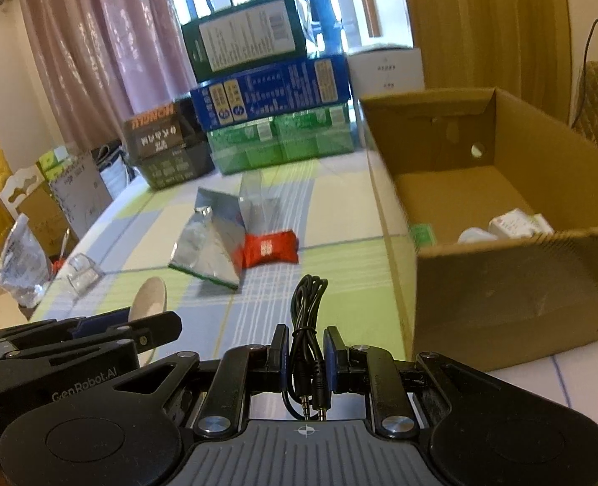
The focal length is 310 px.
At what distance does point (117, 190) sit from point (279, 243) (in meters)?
1.41

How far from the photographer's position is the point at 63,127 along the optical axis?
1.42m

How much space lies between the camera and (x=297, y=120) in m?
0.50

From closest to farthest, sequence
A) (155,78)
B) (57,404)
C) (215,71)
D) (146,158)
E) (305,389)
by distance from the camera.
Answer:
(57,404)
(305,389)
(215,71)
(146,158)
(155,78)

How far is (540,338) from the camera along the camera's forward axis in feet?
0.53

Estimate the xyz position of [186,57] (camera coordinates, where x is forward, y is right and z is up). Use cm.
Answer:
(122.1, -52.9, 87.8)

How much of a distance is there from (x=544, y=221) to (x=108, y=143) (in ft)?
5.97

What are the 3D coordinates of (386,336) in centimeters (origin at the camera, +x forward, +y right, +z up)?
(24.4, 7.2, -7.7)

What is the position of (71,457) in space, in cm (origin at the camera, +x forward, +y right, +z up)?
(3.6, -4.2, -3.8)

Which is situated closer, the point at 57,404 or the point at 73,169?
the point at 57,404

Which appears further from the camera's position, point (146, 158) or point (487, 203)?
point (146, 158)

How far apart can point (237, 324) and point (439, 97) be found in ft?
1.23

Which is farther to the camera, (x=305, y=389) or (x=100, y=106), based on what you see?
(x=100, y=106)

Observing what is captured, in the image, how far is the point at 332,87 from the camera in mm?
469

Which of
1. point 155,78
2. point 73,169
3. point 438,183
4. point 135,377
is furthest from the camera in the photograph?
point 155,78

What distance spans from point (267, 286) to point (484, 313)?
0.737 feet

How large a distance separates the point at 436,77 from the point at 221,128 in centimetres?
48.7

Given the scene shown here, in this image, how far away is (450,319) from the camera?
152 millimetres

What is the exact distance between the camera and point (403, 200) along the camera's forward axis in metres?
0.39

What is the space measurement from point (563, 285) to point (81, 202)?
4.748 ft

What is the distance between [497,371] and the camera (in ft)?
0.61

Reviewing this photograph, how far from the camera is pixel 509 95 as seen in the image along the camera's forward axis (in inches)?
11.95

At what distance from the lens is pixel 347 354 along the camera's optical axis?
98mm
